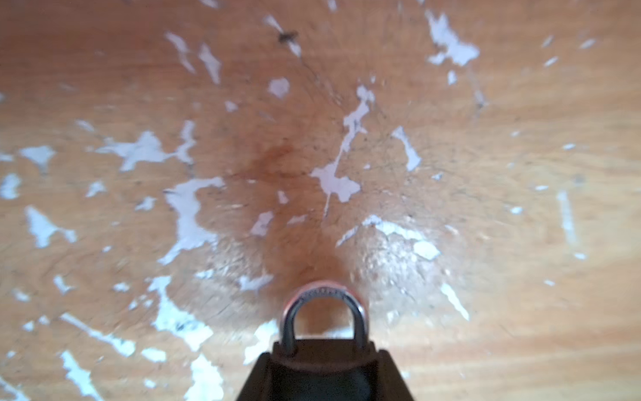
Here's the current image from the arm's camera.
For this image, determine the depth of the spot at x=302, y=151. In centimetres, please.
9.9

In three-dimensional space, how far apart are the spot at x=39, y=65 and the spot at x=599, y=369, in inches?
9.5

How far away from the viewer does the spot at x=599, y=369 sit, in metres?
0.130

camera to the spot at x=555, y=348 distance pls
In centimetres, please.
12.6

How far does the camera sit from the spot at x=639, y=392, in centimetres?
13.5

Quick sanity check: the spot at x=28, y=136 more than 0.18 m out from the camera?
No

